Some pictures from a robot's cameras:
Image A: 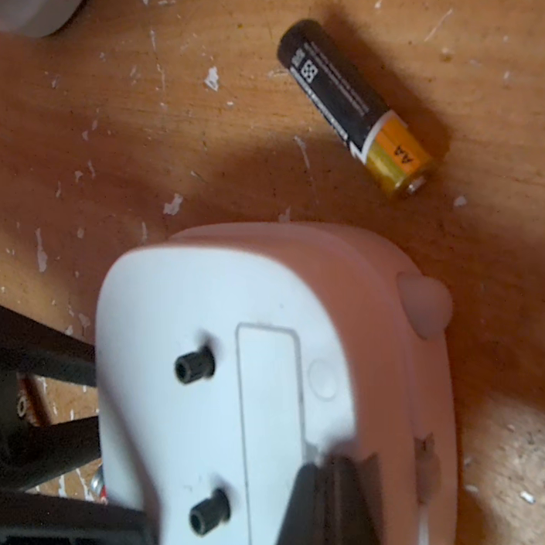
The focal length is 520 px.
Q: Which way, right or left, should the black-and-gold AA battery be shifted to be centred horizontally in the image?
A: Left
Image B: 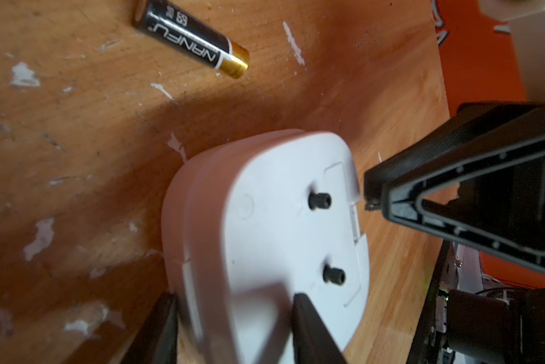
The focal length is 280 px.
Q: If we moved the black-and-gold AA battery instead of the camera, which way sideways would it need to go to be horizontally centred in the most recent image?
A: Right
